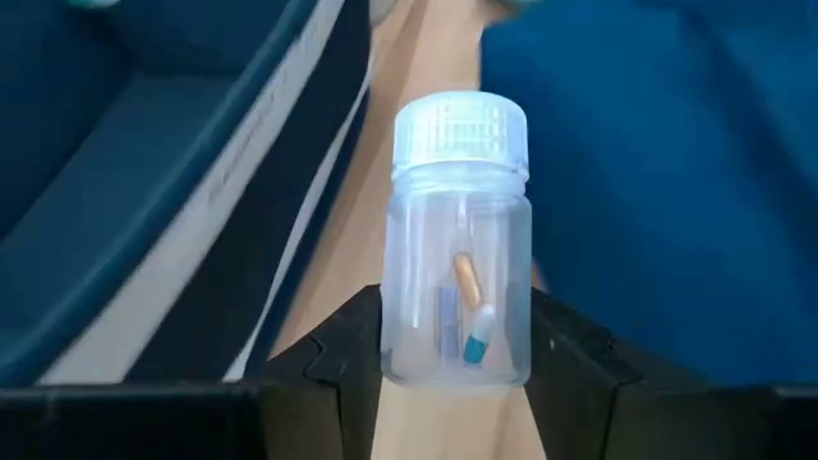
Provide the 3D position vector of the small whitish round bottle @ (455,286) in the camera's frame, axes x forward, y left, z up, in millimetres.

(83, -9, -11)

